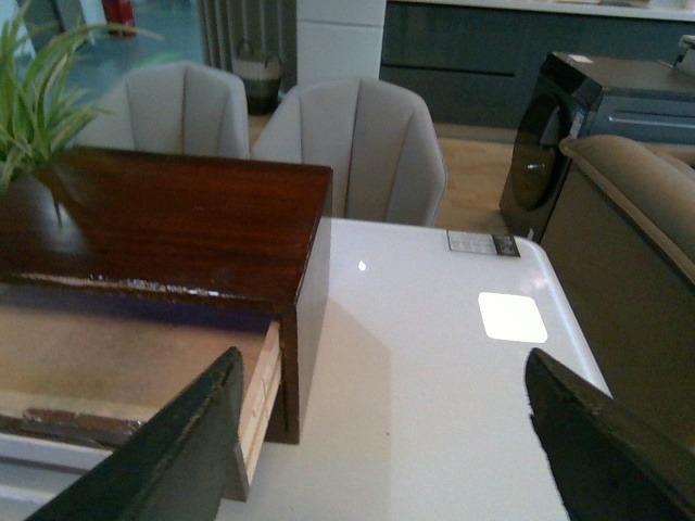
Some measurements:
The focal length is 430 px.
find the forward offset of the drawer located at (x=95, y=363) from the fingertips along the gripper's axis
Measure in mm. Estimated 213 millimeters.
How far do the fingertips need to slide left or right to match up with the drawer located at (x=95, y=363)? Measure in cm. Estimate: 23.6 centimeters to the left.
